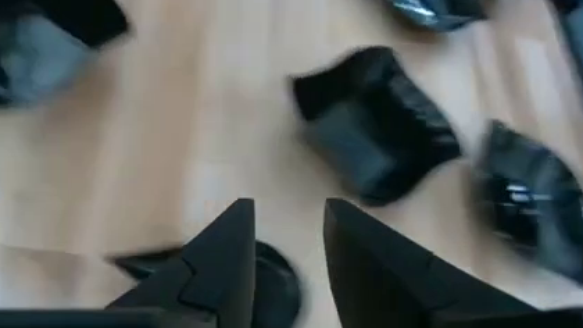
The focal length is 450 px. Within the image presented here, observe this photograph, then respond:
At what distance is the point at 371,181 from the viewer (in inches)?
10.76

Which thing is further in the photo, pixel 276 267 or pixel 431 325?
pixel 276 267

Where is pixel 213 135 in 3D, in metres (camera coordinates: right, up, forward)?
(-0.045, 0.016, 0.253)

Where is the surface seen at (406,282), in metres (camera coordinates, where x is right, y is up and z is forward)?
(0.016, -0.017, 0.068)

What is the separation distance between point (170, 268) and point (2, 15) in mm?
234

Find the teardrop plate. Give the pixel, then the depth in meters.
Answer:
(274,292), 0.227 meters

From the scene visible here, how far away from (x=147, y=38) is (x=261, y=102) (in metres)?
0.080

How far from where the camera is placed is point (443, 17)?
337 mm

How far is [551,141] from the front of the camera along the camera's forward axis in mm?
352

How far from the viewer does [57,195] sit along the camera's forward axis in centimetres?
21.0

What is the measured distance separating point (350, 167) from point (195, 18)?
0.137 m

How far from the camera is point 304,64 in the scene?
0.980 feet

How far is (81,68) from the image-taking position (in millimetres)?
239

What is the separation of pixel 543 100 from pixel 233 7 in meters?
0.253

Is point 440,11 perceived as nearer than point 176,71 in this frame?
No

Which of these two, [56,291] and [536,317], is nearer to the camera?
[536,317]

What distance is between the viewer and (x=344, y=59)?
0.882 ft

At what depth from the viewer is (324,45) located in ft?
1.025
